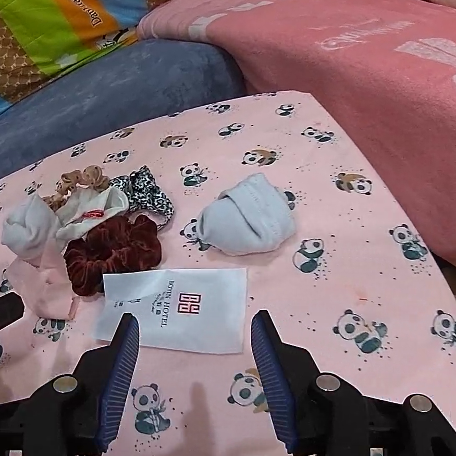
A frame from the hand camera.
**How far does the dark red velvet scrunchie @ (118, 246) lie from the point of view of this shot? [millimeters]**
272 mm

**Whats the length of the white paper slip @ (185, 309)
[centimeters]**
10.7 cm

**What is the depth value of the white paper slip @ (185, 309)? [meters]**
0.222 m

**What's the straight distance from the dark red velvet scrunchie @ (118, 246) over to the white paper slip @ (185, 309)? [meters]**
0.089 m

